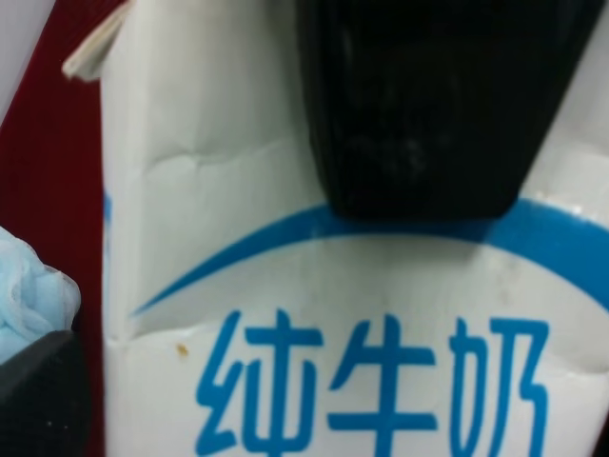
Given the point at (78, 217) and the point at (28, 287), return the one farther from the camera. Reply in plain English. The point at (78, 217), it's more distant.
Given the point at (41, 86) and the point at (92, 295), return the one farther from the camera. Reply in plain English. The point at (41, 86), it's more distant.
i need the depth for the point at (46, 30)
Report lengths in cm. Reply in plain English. Estimated at 49.9 cm.
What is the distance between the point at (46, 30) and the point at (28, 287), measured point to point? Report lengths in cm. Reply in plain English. Estimated: 24.6 cm.
